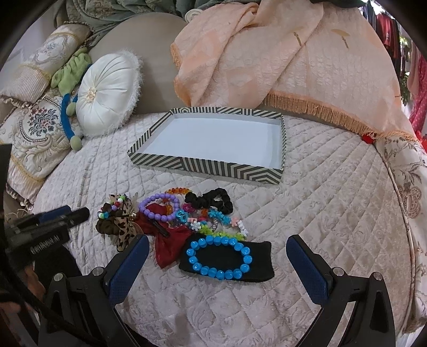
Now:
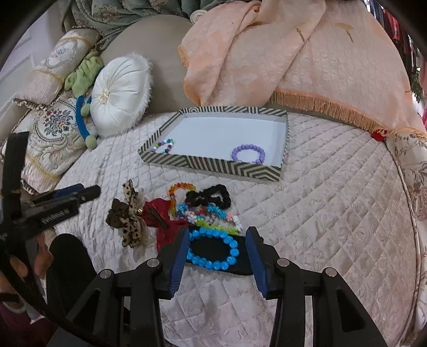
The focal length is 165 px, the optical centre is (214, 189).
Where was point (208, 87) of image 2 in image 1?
[200, 87]
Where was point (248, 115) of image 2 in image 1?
[241, 117]
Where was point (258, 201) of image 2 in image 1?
[260, 205]
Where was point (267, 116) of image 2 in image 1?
[260, 118]
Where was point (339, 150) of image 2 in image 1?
[333, 152]
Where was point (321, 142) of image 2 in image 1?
[316, 145]
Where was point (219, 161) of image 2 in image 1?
[218, 163]
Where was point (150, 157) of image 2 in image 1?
[141, 159]
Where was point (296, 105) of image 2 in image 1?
[289, 107]
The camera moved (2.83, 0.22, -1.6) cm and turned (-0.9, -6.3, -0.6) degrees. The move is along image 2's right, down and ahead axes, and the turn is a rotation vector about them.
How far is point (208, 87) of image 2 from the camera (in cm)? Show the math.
In image 1: (200, 87)
Lens distortion: too large to triangulate
Depth by eye ≈ 46.8 cm
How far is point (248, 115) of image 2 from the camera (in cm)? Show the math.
In image 1: (241, 117)
Lens distortion: too large to triangulate
Depth by eye ≈ 42.4 cm
